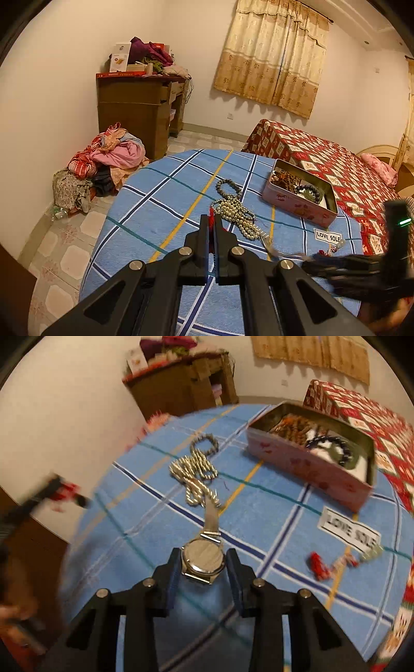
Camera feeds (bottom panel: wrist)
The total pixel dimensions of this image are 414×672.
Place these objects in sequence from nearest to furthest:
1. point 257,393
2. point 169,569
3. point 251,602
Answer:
point 251,602
point 169,569
point 257,393

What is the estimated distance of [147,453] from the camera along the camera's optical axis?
30.6 cm

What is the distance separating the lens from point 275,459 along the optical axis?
19.8 centimetres

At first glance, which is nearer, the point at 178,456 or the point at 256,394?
the point at 178,456

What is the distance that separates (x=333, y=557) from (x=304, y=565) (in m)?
0.036

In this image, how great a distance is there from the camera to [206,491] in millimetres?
207

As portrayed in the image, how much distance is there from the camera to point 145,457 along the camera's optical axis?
0.978ft

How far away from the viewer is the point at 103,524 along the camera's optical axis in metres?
0.222

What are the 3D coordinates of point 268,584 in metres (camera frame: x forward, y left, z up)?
(0.073, -0.035, -0.039)

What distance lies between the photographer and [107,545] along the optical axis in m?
0.198

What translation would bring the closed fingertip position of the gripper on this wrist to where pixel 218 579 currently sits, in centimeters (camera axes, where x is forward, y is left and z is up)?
(1.4, -1.5, -2.8)

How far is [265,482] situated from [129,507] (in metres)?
0.203

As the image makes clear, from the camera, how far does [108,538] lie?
0.204 meters

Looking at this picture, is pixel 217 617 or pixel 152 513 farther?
pixel 152 513

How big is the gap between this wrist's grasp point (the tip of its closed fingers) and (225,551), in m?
0.037

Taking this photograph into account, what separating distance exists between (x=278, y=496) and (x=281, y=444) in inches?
2.71

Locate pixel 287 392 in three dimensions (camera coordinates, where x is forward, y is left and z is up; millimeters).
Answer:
(1366, -1098, 1533)

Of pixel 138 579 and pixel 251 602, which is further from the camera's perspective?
pixel 138 579

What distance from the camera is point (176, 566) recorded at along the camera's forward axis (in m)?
0.097

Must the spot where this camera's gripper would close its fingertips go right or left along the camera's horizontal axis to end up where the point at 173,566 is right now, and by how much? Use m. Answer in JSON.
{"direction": "left", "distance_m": 0.019}

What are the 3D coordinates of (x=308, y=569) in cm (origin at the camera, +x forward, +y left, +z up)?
(12.3, -10.4, -5.6)

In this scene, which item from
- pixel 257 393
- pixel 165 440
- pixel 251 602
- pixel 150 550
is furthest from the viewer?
pixel 257 393

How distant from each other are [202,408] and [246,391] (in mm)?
1150

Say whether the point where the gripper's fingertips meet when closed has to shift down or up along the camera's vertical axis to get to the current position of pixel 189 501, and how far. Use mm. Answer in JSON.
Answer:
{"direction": "up", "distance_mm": 51}

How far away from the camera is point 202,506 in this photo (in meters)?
0.199

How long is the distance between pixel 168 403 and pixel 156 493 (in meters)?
1.175

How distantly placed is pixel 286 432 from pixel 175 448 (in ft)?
0.686
